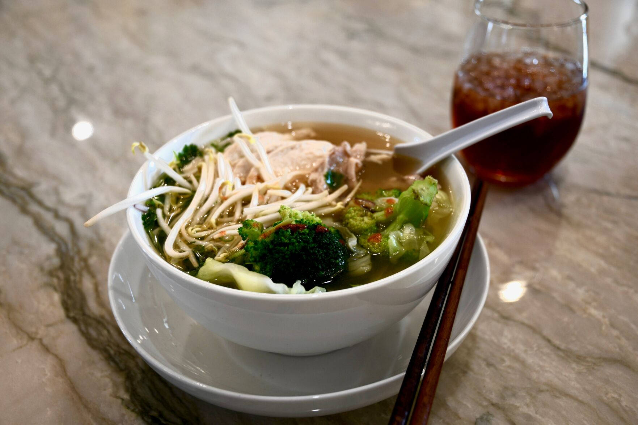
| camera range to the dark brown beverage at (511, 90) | 20.5 in |
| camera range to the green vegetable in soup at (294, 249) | 14.8 in |
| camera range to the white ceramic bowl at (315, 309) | 13.6 in |
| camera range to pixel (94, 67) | 28.7 in |
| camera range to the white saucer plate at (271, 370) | 15.5 in |
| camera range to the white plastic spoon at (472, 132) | 17.7 in |
